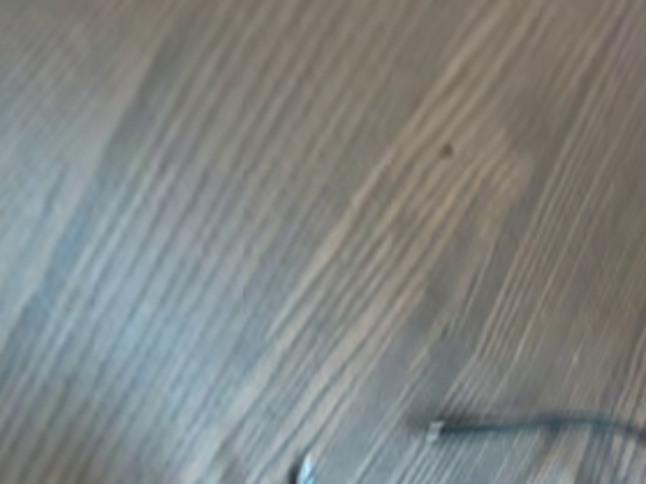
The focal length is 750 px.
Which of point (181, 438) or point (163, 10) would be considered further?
point (163, 10)

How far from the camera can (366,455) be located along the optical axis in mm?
353

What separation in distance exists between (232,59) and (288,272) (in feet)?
0.36

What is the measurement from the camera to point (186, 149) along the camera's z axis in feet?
1.17

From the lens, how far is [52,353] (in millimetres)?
317

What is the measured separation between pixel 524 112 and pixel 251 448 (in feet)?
0.75

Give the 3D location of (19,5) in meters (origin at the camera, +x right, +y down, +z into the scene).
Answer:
(-0.142, -0.110, 0.345)

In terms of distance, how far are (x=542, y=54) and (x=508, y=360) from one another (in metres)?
0.17

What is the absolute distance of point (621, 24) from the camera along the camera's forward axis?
451 mm

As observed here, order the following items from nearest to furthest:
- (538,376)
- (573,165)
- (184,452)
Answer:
(184,452), (538,376), (573,165)

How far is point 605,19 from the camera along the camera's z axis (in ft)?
1.47

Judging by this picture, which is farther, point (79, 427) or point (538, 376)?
point (538, 376)

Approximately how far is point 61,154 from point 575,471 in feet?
0.97

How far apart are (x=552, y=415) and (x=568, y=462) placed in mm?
24

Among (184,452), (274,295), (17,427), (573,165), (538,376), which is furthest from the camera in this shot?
(573,165)

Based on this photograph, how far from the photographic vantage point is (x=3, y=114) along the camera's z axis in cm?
33.2

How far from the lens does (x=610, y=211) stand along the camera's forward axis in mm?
423

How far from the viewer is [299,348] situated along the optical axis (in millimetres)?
353

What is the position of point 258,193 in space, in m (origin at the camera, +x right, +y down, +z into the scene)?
(-0.032, -0.023, 0.362)

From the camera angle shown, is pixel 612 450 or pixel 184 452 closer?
pixel 184 452

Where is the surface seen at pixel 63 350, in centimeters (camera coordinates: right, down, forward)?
(-11.4, 4.8, 31.9)

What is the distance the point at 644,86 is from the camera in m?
0.45

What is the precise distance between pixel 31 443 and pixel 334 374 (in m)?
0.14
